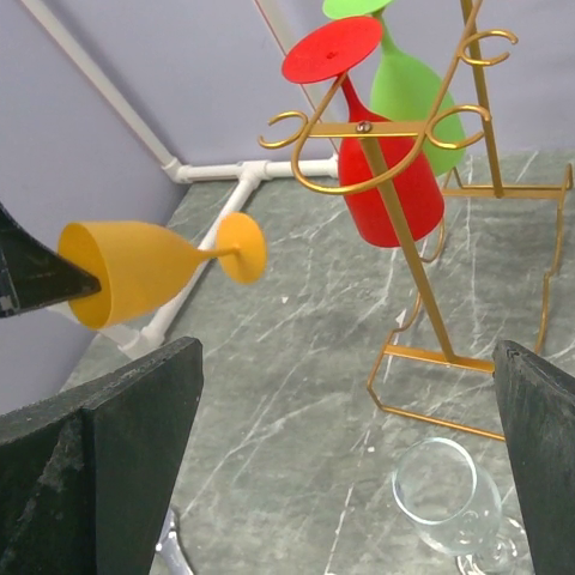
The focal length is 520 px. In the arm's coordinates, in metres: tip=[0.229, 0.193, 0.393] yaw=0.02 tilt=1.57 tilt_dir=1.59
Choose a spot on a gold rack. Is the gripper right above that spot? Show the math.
Gold rack: at (368, 131)
Going straight down, the gripper lands: below the image
Gap right in the image ≈ -0.011 m
Gap up in the image ≈ 0.182 m
Image right, in the arm's axes = (cos(yaw), sin(yaw)) = (cos(0.02), sin(0.02)) = (1.000, 0.020)
Image up, in the arm's axes = (-sin(yaw), cos(yaw)) = (-0.020, 1.000)
Move = gap right × image right + gap up × image up = -0.011 × (1.000, 0.020) + 0.182 × (-0.020, 1.000) = (-0.015, 0.182) m
Target = tip + move = (0.229, 0.193) + (-0.015, 0.182) = (0.214, 0.375) m
Distance to move = √((-0.015)² + 0.182²) = 0.183 m
Lined up (within 0.02 m)? 0.183 ≥ 0.02, so no
